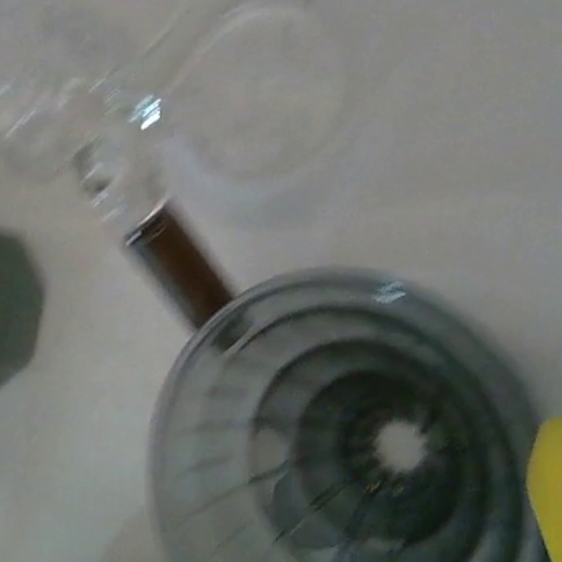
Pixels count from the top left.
Prompt: In the end effector's frame, what is the left/right and up/down move toward the grey dripper at pixel 356,453? Use mm. No need to be exact. Leave out the unit. Positive means right and down.
Response: (48, 95)

Prompt: Looking down the gripper's axis, how far ahead of the tips is the grey dripper at pixel 356,453? Use mm. No need to be exact. Leave out the unit.
Response: 87

